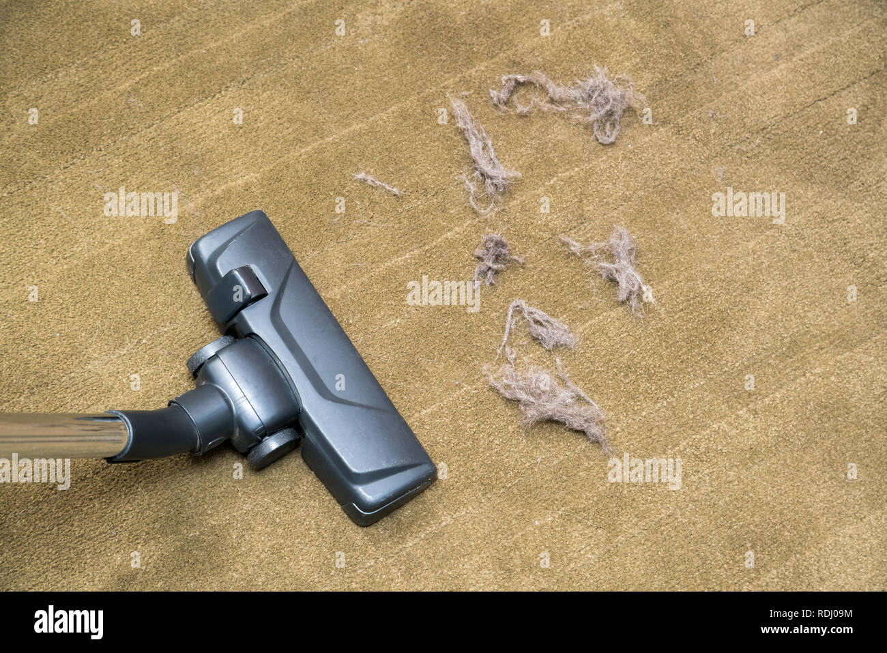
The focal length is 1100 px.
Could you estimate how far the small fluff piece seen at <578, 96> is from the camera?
About 0.989 metres from the camera.

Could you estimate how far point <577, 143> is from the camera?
About 0.982 metres from the camera.

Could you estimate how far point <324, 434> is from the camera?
About 0.847 metres from the camera.

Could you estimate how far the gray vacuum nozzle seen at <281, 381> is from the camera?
About 0.853 metres from the camera.

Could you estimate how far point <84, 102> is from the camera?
About 0.961 metres from the camera.

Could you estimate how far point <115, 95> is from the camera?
About 0.965 metres from the camera.

